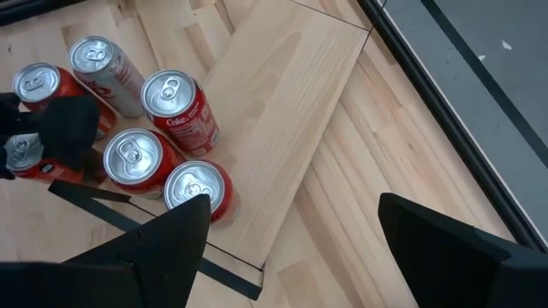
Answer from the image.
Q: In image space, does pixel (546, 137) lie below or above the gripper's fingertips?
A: Pixel (546, 137) appears above the gripper's fingertips in the picture.
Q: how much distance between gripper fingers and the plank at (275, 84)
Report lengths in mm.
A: About 341 mm straight-line.
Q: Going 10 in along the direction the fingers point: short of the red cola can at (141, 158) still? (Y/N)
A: N.
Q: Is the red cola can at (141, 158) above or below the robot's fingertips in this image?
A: The red cola can at (141, 158) appears above the robot's fingertips in the image.
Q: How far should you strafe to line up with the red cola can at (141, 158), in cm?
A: 13 cm left to line up with the red cola can at (141, 158).
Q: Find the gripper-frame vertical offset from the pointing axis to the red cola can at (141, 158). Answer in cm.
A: The up/down offset of the red cola can at (141, 158) from the tool axis, in the end effector's frame, is 4 cm down.
